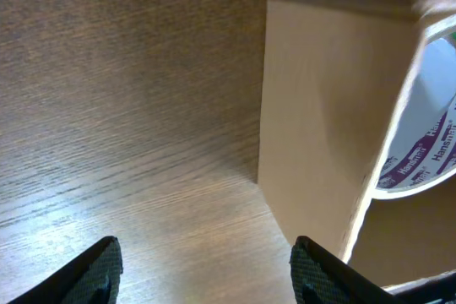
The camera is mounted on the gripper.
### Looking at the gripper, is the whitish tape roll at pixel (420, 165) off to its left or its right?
Right.

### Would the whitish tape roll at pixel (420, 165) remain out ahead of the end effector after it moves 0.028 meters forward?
Yes.

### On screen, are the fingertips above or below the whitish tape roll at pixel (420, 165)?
Below.

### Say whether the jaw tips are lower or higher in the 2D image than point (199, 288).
Higher.

